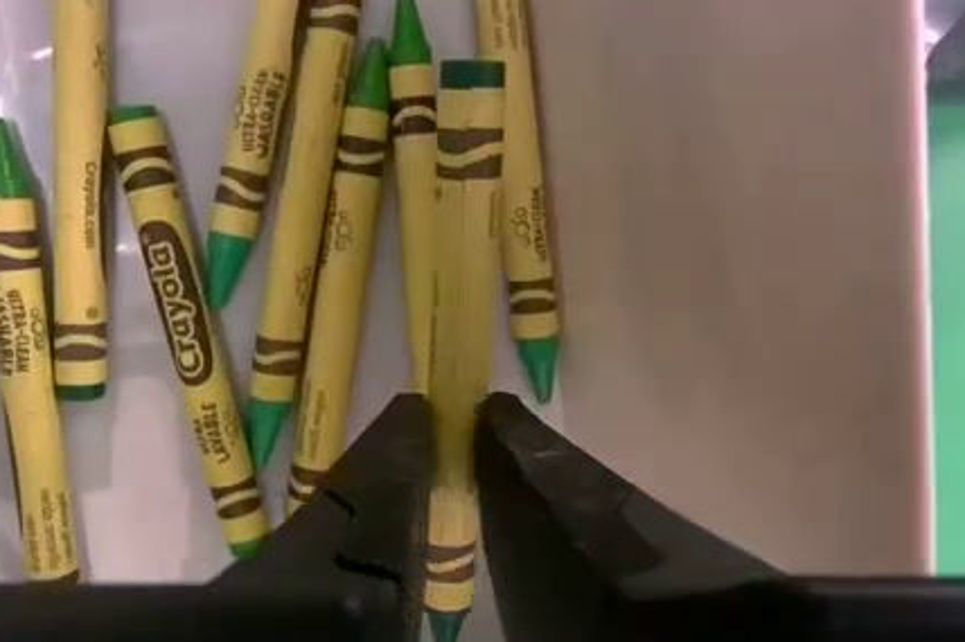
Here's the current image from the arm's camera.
**Can you tell me the distance from the gripper's fingers to the yellow wrapper at (465, 339), in inches?**
0.7

